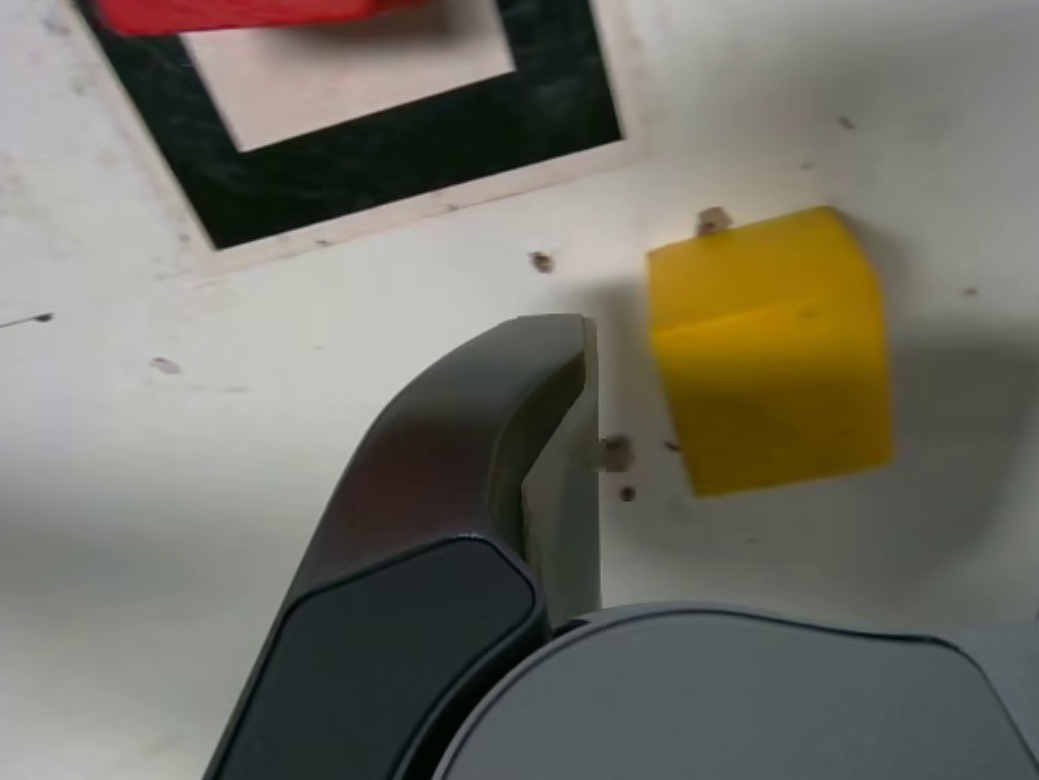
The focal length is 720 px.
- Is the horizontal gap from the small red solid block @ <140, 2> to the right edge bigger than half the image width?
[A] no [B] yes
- B
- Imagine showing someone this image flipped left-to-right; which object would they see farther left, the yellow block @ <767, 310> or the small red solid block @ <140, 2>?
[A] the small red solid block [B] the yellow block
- B
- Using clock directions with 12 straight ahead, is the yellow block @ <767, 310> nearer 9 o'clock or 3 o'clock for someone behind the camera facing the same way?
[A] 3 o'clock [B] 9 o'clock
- A
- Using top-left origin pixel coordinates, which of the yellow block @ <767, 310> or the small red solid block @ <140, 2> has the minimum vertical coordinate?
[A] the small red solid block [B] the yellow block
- A
